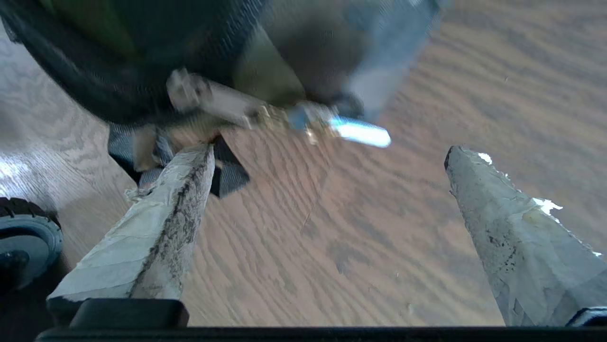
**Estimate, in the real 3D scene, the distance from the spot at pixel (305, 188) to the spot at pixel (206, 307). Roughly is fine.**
19 cm or so.

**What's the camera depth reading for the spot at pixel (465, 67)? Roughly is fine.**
Estimated at 20 cm.

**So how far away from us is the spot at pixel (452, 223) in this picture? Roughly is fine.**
It's about 21 cm away.

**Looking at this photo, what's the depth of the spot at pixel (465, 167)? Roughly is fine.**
11 cm from the camera.

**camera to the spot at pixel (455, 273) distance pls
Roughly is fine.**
Estimated at 21 cm.

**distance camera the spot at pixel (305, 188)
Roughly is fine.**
Around 26 cm.

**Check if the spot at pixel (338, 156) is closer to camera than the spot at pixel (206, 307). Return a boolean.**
true

